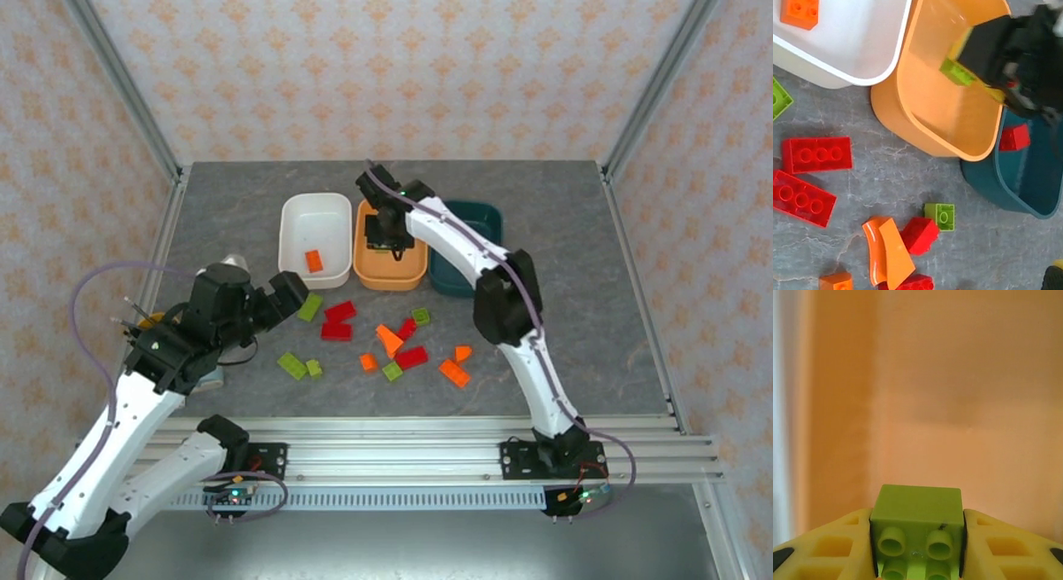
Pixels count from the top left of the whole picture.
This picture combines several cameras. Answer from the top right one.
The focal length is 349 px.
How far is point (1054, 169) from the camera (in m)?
0.516
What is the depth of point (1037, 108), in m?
0.301
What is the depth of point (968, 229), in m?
0.469
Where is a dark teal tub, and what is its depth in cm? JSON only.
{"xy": [1027, 192], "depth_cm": 52.6}
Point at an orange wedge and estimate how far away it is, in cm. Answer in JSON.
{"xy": [892, 259], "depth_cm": 34.7}
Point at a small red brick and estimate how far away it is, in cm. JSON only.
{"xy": [921, 234], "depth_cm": 37.4}
